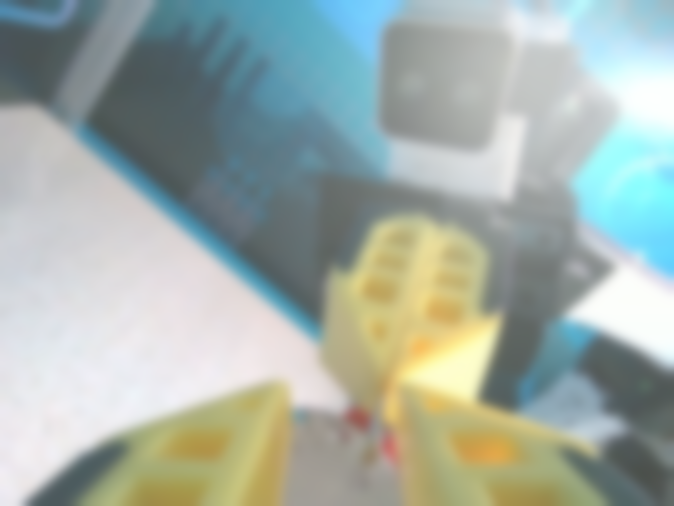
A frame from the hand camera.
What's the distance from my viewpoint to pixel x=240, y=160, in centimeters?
That's 71.5 cm.
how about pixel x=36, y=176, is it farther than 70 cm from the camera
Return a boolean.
false
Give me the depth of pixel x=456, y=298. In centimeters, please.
Looks like 11.5 cm.
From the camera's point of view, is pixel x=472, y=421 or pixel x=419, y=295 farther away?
Pixel x=419, y=295 lies farther out.
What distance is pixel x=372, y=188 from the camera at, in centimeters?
The depth is 16.3 cm.
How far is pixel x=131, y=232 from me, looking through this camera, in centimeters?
Its depth is about 60.7 cm.
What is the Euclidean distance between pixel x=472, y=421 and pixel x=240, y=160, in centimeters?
69.8 cm
